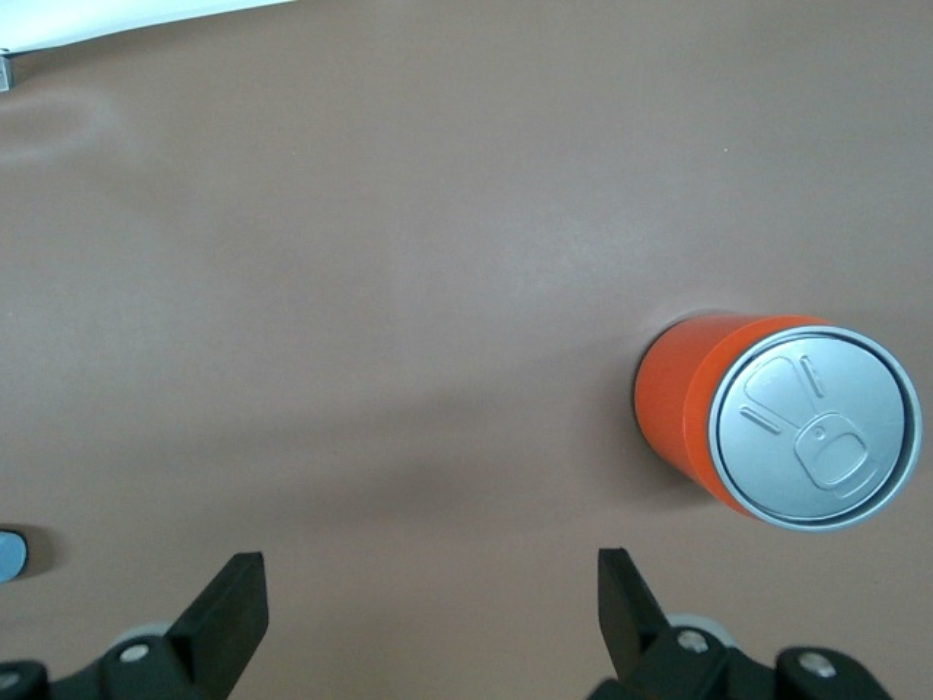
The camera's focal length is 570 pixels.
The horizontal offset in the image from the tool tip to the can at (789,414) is 0.266 m right.
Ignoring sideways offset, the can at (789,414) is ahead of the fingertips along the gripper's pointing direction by 0.276 m.
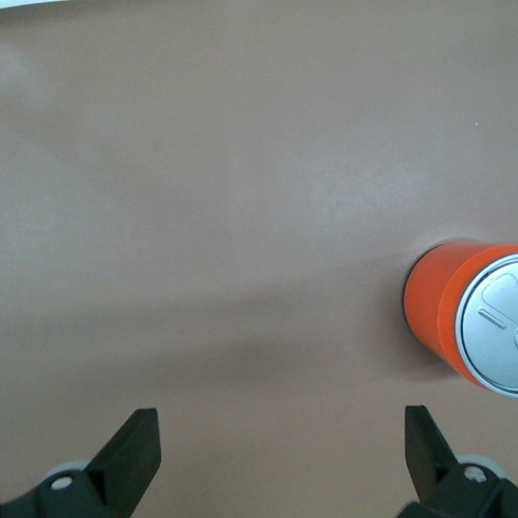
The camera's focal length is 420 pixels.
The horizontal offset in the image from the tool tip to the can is 0.235 m right.
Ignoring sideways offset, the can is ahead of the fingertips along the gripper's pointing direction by 0.293 m.
